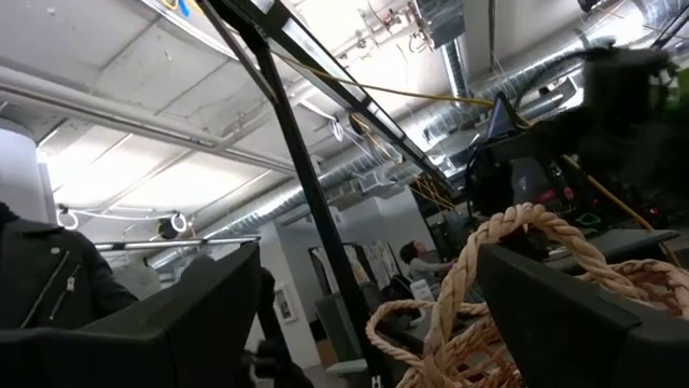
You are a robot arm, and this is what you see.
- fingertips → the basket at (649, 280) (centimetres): 27
